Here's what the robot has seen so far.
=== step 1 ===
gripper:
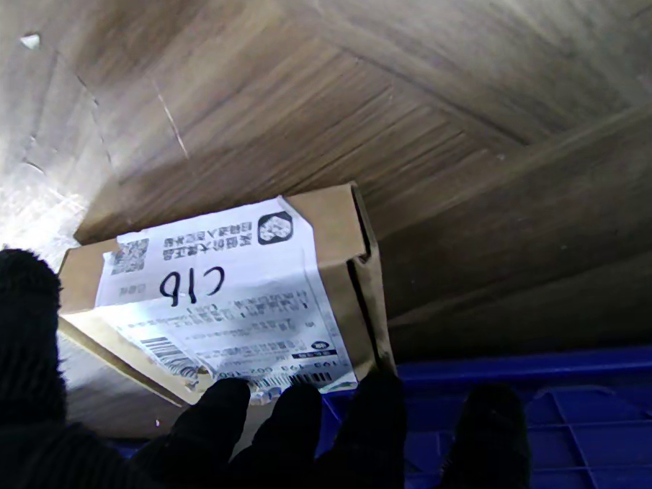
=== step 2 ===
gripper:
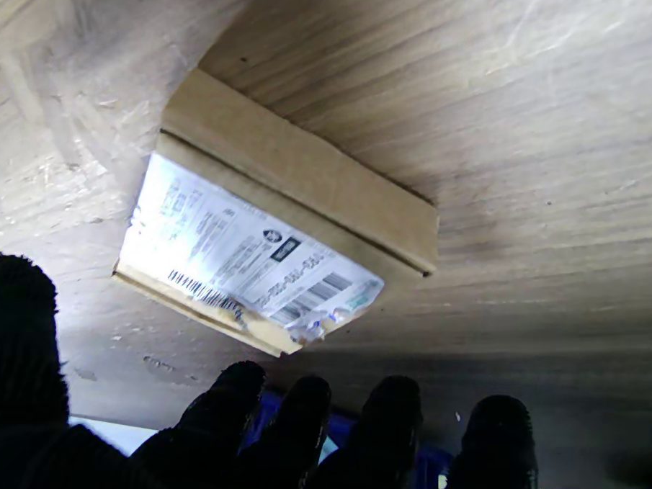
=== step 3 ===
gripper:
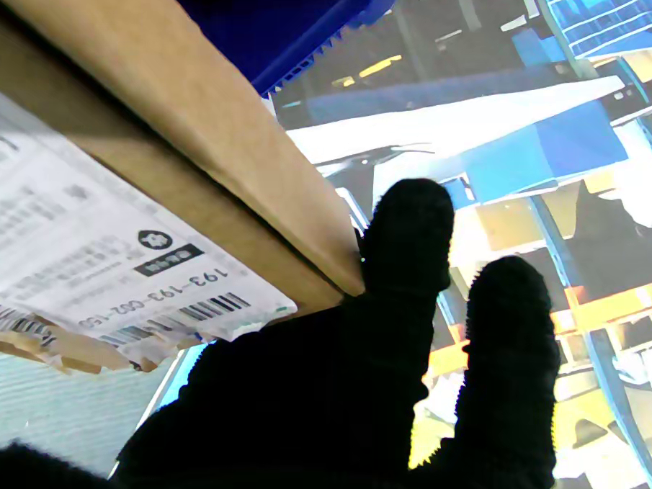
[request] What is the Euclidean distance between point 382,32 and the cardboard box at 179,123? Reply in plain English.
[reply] 43.3cm
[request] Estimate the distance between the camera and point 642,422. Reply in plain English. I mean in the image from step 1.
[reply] I'd estimate 18.6cm.
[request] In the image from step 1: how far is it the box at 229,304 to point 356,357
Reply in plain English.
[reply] About 4.9cm apart.
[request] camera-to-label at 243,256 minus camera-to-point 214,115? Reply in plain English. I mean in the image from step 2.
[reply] My estimate is 2.1cm.
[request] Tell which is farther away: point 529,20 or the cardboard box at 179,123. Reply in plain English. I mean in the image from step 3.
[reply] Point 529,20 is the farther one.
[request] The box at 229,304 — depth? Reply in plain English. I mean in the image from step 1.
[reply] Maybe 10.7cm.
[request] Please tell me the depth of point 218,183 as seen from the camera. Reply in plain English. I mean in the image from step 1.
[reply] Around 12.5cm.
